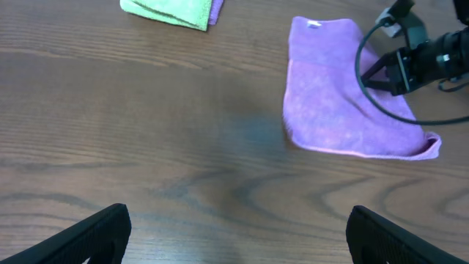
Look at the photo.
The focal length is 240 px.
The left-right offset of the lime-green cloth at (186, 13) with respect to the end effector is 3.5 inches to the left.
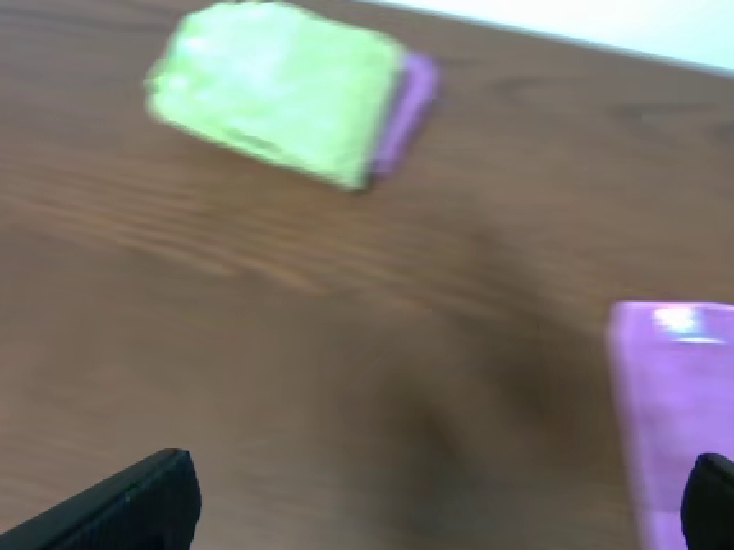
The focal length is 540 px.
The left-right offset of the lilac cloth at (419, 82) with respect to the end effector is 0.6 inches to the left.
